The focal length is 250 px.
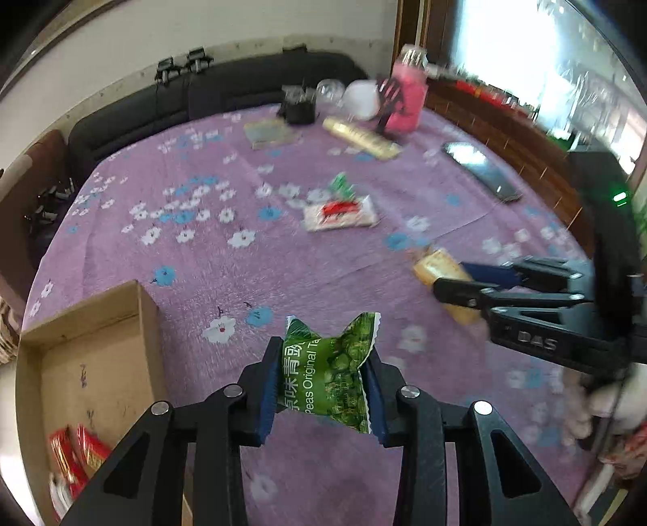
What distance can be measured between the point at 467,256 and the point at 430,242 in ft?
0.150

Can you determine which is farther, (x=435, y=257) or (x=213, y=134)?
(x=213, y=134)

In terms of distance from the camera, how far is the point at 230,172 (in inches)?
11.96

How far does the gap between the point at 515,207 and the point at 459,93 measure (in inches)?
36.24

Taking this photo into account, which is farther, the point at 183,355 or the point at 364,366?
the point at 183,355

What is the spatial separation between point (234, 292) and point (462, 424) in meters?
0.185

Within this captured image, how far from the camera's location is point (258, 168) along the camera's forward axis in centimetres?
30.9

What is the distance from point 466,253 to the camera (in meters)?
0.234

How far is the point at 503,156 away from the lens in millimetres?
705

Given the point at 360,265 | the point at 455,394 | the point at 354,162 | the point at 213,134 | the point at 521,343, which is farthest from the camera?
the point at 213,134

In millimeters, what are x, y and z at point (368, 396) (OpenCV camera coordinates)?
(18, 44, 85)

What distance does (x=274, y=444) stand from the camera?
0.133 meters

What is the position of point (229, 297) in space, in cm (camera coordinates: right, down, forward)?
(-7.5, 1.5, 19.6)

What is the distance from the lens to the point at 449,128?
44.6 centimetres

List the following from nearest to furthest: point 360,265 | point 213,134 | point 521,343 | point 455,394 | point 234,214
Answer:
point 521,343, point 455,394, point 360,265, point 234,214, point 213,134

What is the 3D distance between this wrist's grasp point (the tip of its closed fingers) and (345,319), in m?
0.062

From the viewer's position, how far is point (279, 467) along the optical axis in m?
0.124

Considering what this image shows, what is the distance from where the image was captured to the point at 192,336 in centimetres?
17.5

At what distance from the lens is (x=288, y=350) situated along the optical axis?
0.104 m

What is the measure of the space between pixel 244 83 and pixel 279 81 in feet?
0.621

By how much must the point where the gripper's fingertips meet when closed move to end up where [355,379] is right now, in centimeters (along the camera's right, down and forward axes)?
(1.4, 0.6, -3.6)

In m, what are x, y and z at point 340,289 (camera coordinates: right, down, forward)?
(0.017, 0.008, 0.204)

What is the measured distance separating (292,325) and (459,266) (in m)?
0.149

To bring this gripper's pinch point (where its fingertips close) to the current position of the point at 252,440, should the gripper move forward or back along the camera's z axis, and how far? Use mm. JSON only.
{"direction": "back", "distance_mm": 69}

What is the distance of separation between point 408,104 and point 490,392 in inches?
18.18

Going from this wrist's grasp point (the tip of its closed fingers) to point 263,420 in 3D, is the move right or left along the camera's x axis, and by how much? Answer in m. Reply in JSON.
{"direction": "left", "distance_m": 0.018}

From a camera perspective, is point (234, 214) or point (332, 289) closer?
point (332, 289)
